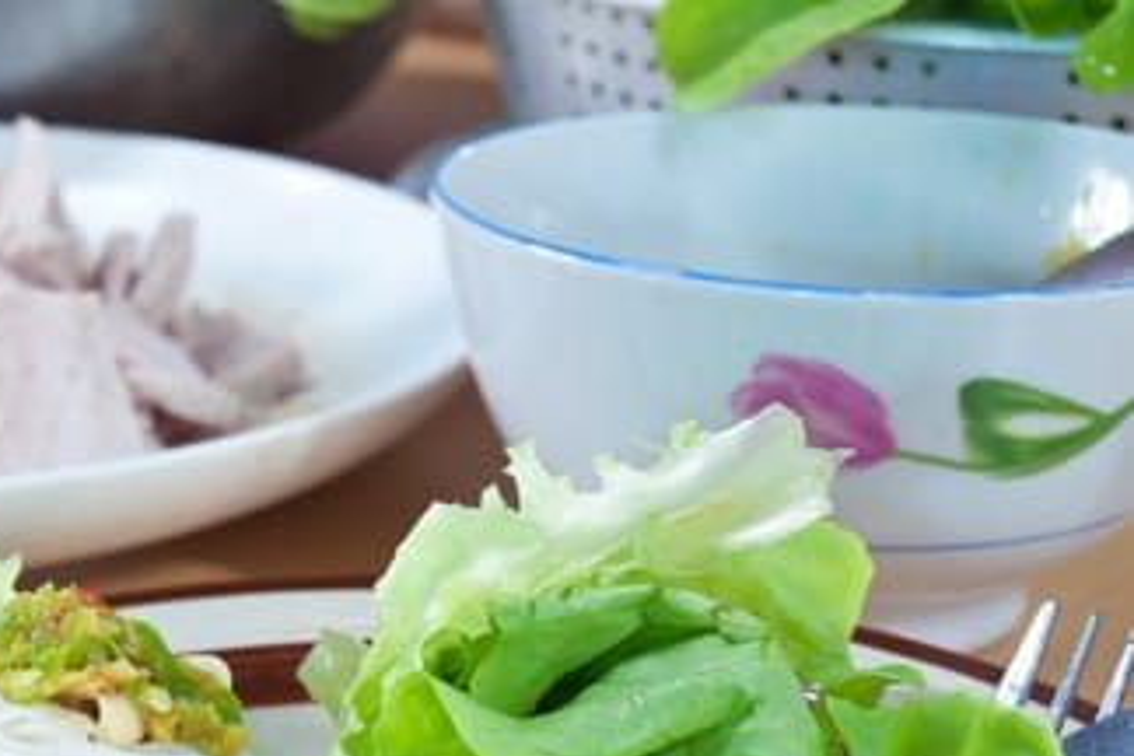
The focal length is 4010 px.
How far do you reckon the fork tine near (x=1072, y=673) is from the spot at pixel (x=82, y=327), in inches? Leave out the unit. Answer: 8.6
How far do you reckon the spot at pixel (x=565, y=547) is from the spot at pixel (x=1076, y=456), in inches? Leave out the unit. Answer: 5.0
Let me know the depth of the fork tine near (x=1072, y=673). Report lengths in inches. Leave out the unit. Answer: 22.6
What's the camera's distance to the spot at pixel (x=1076, y=456), in inches? Leave out the unit. Answer: 24.8
Quick one: depth of the spot at pixel (x=82, y=327), in inches? Leave out the unit. Answer: 28.4
closer to camera: the spot at pixel (x=565, y=547) or the spot at pixel (x=40, y=453)? Answer: spot at pixel (x=565, y=547)
